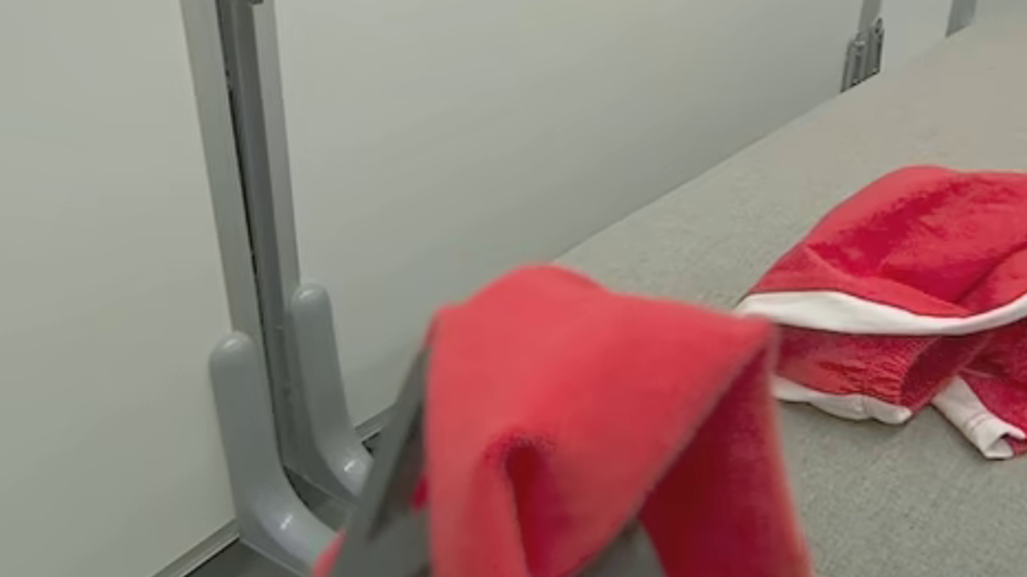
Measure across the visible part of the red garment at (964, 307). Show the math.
Physical span ~ 14.0 cm
Endpoints: (914, 167), (1016, 450)
Span in pixels = sqrt((1016 - 914)**2 + (450 - 167)**2) = 301 px
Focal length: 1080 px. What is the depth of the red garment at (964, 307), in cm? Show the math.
Depth = focal length * physical span / span in pixels = 1080 * 14.0 / 301 = 50.2 cm
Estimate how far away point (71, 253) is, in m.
0.652
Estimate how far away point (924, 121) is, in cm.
78.8
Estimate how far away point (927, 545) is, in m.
0.430
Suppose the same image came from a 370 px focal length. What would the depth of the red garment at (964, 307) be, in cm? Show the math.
Depth = focal length * physical span / span in pixels = 370 * 14.0 / 301 = 17.2 cm
